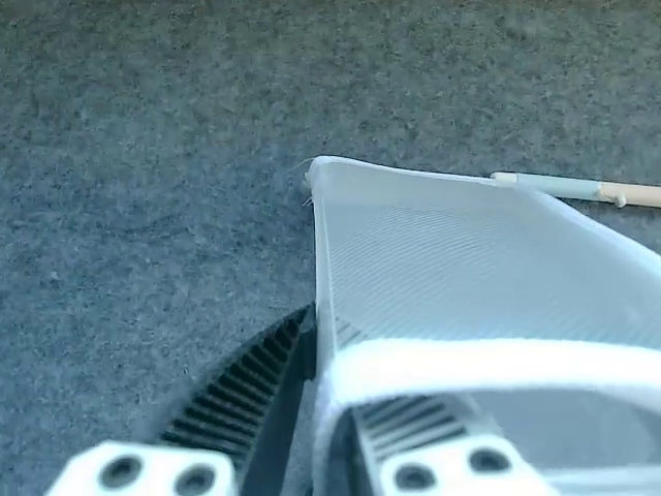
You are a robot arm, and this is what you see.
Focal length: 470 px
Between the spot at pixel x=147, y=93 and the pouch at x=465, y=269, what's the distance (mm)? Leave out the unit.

240

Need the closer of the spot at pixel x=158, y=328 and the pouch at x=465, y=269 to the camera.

pouch at x=465, y=269

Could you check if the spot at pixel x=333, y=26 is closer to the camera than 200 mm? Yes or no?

No.

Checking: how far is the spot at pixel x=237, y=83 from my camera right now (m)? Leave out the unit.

0.318

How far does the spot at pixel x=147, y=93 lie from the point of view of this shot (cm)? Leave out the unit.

31.6

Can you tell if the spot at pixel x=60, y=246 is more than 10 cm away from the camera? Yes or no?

Yes.

